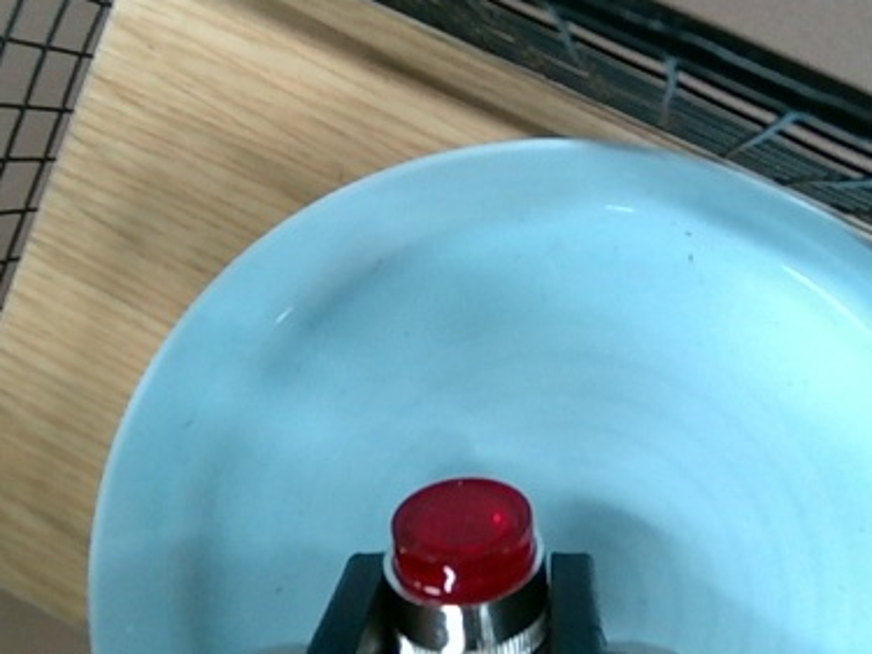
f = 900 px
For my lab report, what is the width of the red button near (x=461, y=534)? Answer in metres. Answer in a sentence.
To fit around the red button near (x=461, y=534), the fingers should spread 0.022 m.
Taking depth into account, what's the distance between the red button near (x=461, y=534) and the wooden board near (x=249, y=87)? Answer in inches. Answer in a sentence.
The vector from the red button near (x=461, y=534) to the wooden board near (x=249, y=87) has a length of 4.0 in.
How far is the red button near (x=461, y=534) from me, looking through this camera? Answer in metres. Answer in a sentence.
The camera sees the red button near (x=461, y=534) at a depth of 0.136 m.
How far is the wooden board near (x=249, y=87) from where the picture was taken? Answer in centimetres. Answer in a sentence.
From the viewpoint of this photo, the wooden board near (x=249, y=87) is 18.5 cm away.
